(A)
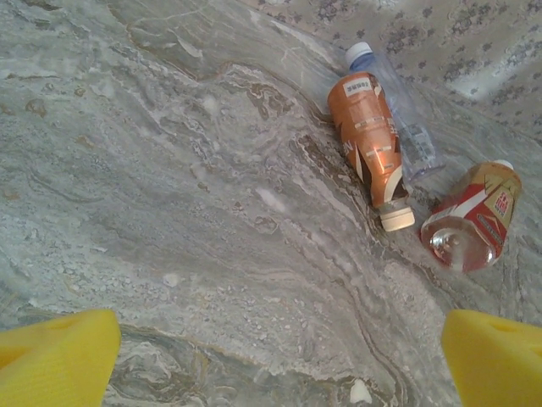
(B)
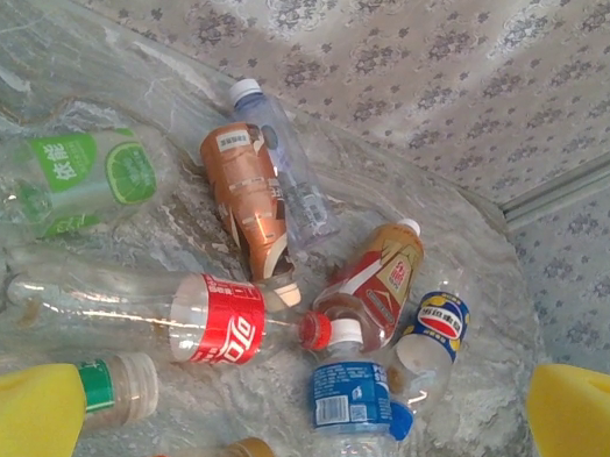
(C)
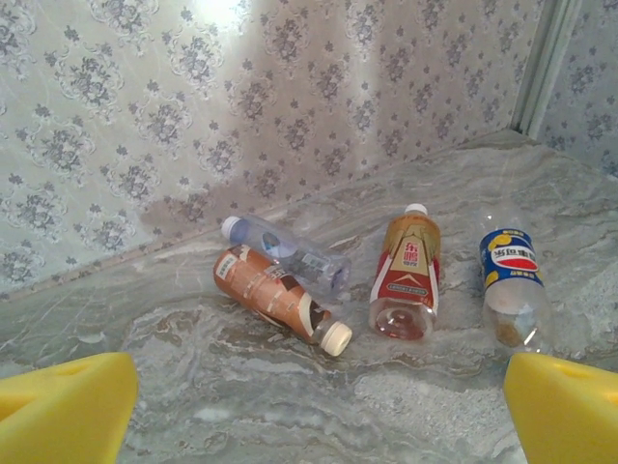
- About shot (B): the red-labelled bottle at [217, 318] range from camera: 303 mm
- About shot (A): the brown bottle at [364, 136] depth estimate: 332 mm
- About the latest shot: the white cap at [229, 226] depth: 497 mm
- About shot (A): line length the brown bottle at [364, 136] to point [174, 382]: 268 mm
